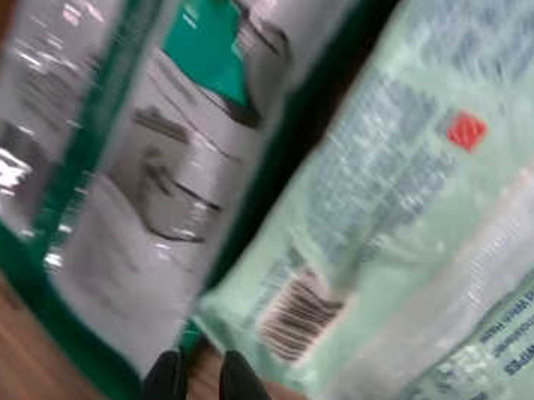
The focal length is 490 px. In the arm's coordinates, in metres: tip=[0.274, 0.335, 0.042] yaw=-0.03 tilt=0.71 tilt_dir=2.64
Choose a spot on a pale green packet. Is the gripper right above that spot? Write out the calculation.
Pale green packet: pixel (512, 111)
Where the gripper would land: (295, 314)
Offset right in the image ≈ 0.044 m
Offset up in the image ≈ 0.051 m
Image right, in the arm's axes = (cos(yaw), sin(yaw)) = (cos(-0.03), sin(-0.03)) = (1.000, -0.030)
Image up, in the arm's axes = (-sin(yaw), cos(yaw)) = (0.030, 1.000)
Move = offset right × image right + offset up × image up = 0.044 × (1.000, -0.030) + 0.051 × (0.030, 1.000) = (0.046, 0.050) m
Target = tip + move = (0.274, 0.335) + (0.046, 0.050) = (0.320, 0.385) m
Distance to move = √(0.046² + 0.050²) = 0.068 m
Lined up (within 0.02 m)? 0.068 ≥ 0.02, so no
